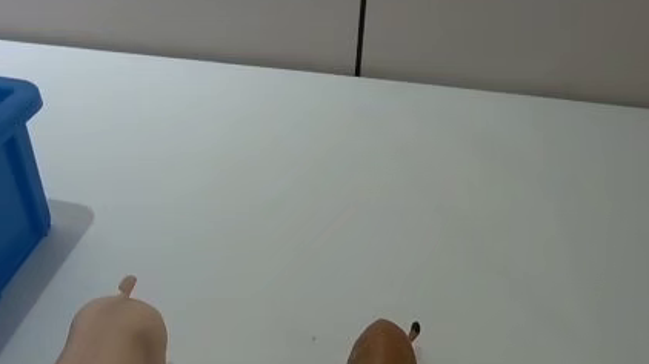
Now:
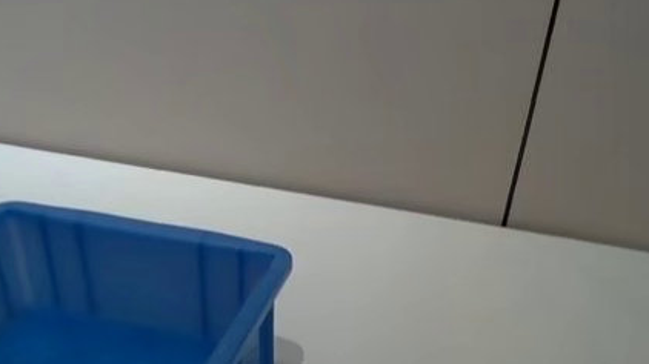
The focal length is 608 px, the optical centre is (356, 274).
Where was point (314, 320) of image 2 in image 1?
[113, 181]
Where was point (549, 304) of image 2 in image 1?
[391, 150]
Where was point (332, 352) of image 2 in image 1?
[129, 213]
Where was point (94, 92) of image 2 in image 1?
out of view
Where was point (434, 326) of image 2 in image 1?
[255, 179]
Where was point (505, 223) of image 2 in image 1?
[357, 73]
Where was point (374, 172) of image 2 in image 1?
[203, 21]
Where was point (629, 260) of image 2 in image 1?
[487, 102]
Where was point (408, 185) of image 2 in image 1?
[244, 33]
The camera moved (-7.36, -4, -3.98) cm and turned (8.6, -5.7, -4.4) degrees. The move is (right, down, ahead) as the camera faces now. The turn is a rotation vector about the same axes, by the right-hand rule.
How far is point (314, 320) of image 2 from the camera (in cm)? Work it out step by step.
Same point in image 1: (113, 181)
Lens distortion: small
Corrected for the turn = (113, 181) rotated by (-8.6, 5.7, 4.4) degrees = (187, 259)
Shift in x = 187 − 314 = -127 px
Pixels from centre = 187 − 356 = -169 px
Depth = (focal length × move right − pixels from centre × move ahead) ÷ shift = (608 × (-7.36) − (-169) × (-3.98)) ÷ (-127) = (-4474.88 − 672.62) ÷ (-127) = -5147.5 ÷ (-127) = 40.5 cm
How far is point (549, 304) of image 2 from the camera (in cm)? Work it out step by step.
Same point in image 1: (391, 150)
Lens distortion: small
Corrected for the turn = (391, 150) rotated by (-8.6, 5.7, 4.4) degrees = (457, 247)
Shift in x = 457 − 549 = -92 px
Pixels from centre = 457 − 356 = 101 px
Depth = (focal length × move right − pixels from centre × move ahead) ÷ shift = (608 × (-7.36) − 101 × (-3.98)) ÷ (-92) = (-4474.88 − (-401.98)) ÷ (-92) = -4072.9 ÷ (-92) = 44.3 cm
